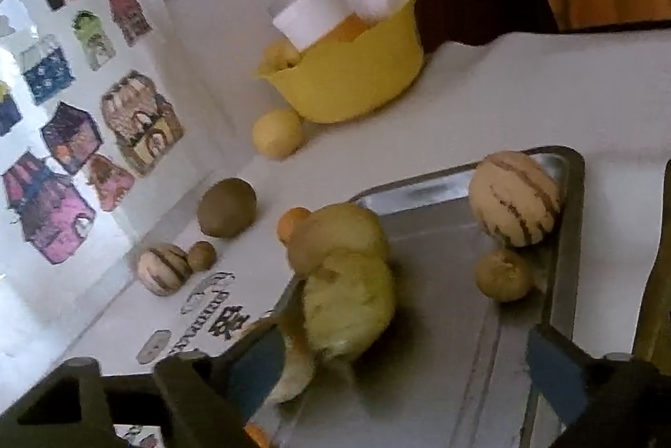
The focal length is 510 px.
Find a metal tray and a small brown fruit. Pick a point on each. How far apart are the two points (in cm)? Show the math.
Metal tray: pixel (468, 394), depth ≈ 23.7 cm
Small brown fruit: pixel (503, 275), depth ≈ 25.8 cm
Difference across the image ≈ 5.9 cm
Depth difference = 25.8 − 23.7 = 2.1 cm
Straight-line distance = √(difference across the image² + depth difference²) = √(5.9² + 2.1²) = 6.3 cm
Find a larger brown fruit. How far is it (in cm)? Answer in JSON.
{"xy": [339, 240], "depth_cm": 32.0}
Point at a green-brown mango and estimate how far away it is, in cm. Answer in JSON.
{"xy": [347, 303], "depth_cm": 26.9}
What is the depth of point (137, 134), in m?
0.50
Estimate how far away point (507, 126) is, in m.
0.43
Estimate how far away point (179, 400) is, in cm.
7.5
